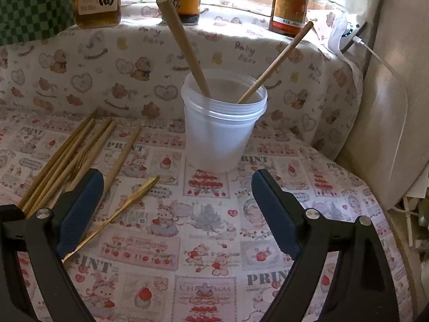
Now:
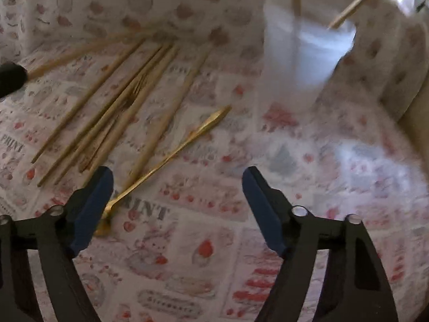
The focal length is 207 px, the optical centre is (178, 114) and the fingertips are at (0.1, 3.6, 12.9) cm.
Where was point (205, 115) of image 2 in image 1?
[137, 185]
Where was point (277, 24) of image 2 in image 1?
[192, 104]
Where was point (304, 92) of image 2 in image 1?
[224, 158]
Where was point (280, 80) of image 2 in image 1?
[200, 151]
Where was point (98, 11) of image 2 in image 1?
[46, 88]
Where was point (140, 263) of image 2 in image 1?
[92, 307]
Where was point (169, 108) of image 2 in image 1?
[107, 180]
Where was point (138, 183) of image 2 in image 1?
[83, 243]
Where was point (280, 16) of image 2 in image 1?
[194, 98]
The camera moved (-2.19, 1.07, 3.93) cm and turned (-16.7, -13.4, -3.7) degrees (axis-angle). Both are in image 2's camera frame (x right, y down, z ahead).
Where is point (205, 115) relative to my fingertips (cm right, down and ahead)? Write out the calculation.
Same point in image 1: (137, 185)
Lens distortion: too large to triangulate
Depth by eye ~ 20.2 cm
Right of the camera = (x - centre x) * depth / focal length = (205 - 178) * 20.2 / 207 = 2.6 cm
Down from the camera = (y - centre y) * depth / focal length = (115 - 114) * 20.2 / 207 = 0.1 cm
From the fingertips = (right, down, depth) - fingertips = (2.6, 0.1, 20.2) - (0.1, 3.6, 12.9) = (2.5, -3.5, 7.3) cm
Between the fingers? no
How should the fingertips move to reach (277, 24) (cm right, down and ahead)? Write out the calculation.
Same point in image 1: (192, 104)
Lens distortion: too large to triangulate
Depth by eye ~ 14.7 cm
Right of the camera ~ 8.4 cm
Down from the camera ~ -7.5 cm
From the fingertips = (right, down, depth) - fingertips = (8.4, -7.5, 14.7) - (0.1, 3.6, 12.9) = (8.3, -11.1, 1.8) cm
Between the fingers? no
